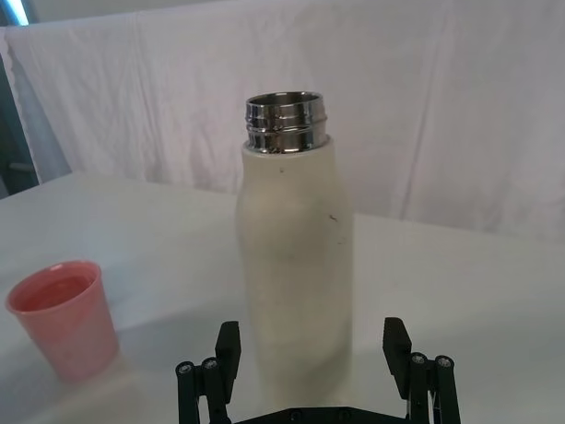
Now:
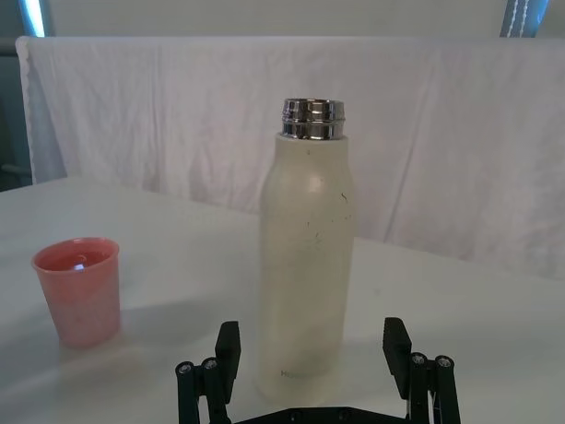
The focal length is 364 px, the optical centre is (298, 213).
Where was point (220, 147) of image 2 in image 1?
[217, 128]
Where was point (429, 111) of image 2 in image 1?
[442, 67]
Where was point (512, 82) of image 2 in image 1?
[542, 21]
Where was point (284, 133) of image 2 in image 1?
[251, 146]
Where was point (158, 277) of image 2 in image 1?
[158, 285]
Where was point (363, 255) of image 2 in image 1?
[378, 238]
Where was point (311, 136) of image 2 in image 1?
[285, 149]
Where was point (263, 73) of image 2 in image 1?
[251, 42]
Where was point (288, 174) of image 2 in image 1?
[259, 199]
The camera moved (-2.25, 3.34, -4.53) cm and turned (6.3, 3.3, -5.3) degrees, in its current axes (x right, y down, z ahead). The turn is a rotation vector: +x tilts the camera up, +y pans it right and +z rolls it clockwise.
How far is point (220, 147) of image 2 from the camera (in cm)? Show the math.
In image 1: (217, 128)
Lens distortion: small
Corrected for the turn = (217, 128) rotated by (-6.3, -3.3, 5.3) degrees = (203, 160)
Parallax in x = 203 - 220 = -17 px
Pixels from centre = 203 - 298 = -95 px
Depth = (focal length * move right - pixels from centre * move ahead) / parallax = (364 * (-2.25) - (-95) * (-4.53)) / (-17) = (-819 - 430.35) / (-17) = -1249.35 / (-17) = 73.5 cm
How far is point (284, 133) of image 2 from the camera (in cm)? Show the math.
In image 1: (251, 146)
Lens distortion: small
Corrected for the turn = (251, 146) rotated by (-6.3, -3.3, 5.3) degrees = (235, 181)
Parallax in x = 235 - 284 = -49 px
Pixels from centre = 235 - 298 = -63 px
Depth = (focal length * move right - pixels from centre * move ahead) / parallax = (364 * (-2.25) - (-63) * (-4.53)) / (-49) = (-819 - 285.39) / (-49) = -1104.39 / (-49) = 22.5 cm
